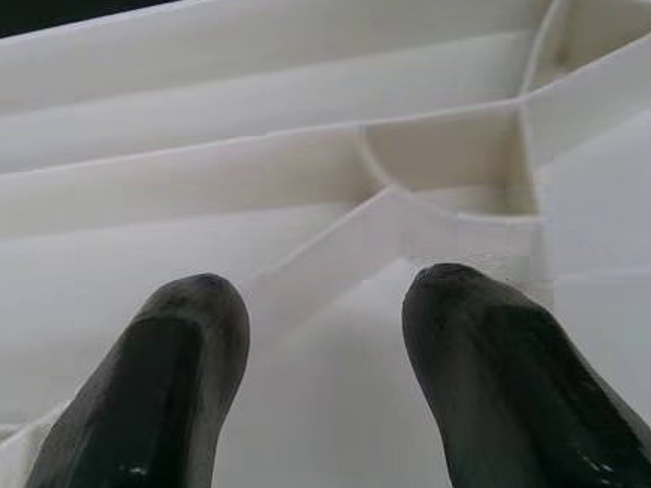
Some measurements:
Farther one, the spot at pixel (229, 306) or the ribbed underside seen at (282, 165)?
the ribbed underside seen at (282, 165)
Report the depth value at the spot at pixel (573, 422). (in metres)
0.062 m
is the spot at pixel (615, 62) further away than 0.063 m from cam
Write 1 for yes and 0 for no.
1
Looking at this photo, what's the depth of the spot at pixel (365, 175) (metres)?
0.140 m
